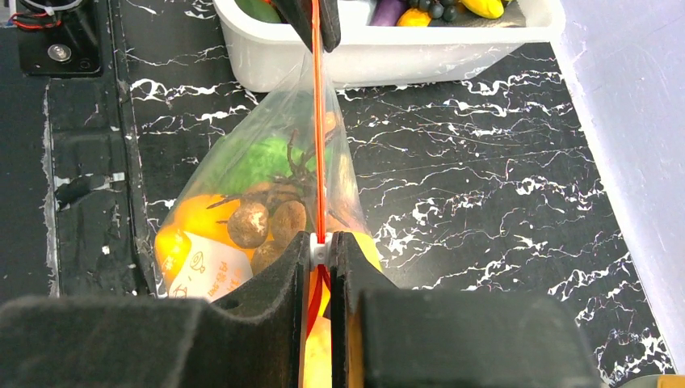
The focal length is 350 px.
Which object lies further away from the lens, pixel (376, 175) or pixel (586, 242)? Tell me briefly.

In this photo, of pixel (376, 175) and pixel (586, 242), the more distant one is pixel (586, 242).

depth from camera for pixel (86, 226)
Report lengths in cm. Roughly is fine. Tell me briefly.

The camera is separated from pixel (86, 226) by 34 centimeters.

Identify the one closer to the camera: pixel (252, 92) or pixel (546, 71). Tell me briefly.

Of pixel (252, 92) and pixel (546, 71), the one in front from the camera's view is pixel (252, 92).

Say the depth of pixel (470, 252). Report lengths in cm. Roughly is fine. Tell me briefly.

Pixel (470, 252) has a depth from the camera of 48 centimeters.

Say how far pixel (546, 71) is from pixel (252, 92). Report lengths in cm. Roughly is fine. Tell me briefly.

The straight-line distance between pixel (546, 71) and pixel (252, 92) is 53 centimeters.

Find the distance between pixel (627, 57) and the camera. Report lengths in cm. Roughly is fine. Tell me briefly.

The camera sees pixel (627, 57) at a depth of 57 centimeters.

